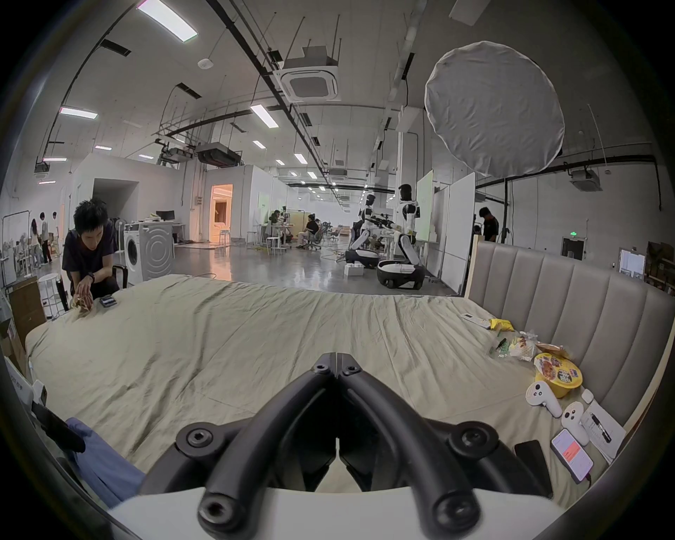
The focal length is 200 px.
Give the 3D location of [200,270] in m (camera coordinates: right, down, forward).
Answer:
(-2.588, -0.003, 3.209)

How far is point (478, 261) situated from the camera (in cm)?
94.6

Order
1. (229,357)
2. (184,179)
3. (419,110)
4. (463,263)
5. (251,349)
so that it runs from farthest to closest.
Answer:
1. (184,179)
2. (419,110)
3. (463,263)
4. (251,349)
5. (229,357)

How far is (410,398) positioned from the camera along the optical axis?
14.27 inches

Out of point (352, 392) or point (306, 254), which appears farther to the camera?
point (306, 254)

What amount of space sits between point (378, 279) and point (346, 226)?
4.052 meters

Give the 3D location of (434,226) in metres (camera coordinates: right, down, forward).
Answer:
(1.884, -0.848, 3.554)

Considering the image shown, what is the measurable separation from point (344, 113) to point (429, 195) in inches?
180.37

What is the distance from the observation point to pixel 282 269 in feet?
12.413

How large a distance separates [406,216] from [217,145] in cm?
635.5

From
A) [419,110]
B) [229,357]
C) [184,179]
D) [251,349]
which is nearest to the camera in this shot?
[229,357]

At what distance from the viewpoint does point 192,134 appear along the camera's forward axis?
4.847m

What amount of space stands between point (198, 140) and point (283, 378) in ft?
27.492

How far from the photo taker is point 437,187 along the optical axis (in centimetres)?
370.7

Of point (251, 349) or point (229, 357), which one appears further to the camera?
point (251, 349)

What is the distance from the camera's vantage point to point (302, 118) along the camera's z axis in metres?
5.723

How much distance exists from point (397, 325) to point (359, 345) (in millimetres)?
208

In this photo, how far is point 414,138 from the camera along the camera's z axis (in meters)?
5.100

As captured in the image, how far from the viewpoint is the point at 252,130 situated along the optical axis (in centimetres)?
572.2

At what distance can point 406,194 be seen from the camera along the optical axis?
275.4 cm

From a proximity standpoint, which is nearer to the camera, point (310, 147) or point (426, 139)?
point (426, 139)

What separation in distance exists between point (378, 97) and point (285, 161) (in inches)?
166.98

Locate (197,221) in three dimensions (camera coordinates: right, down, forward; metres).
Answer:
(-5.302, -1.852, 6.195)
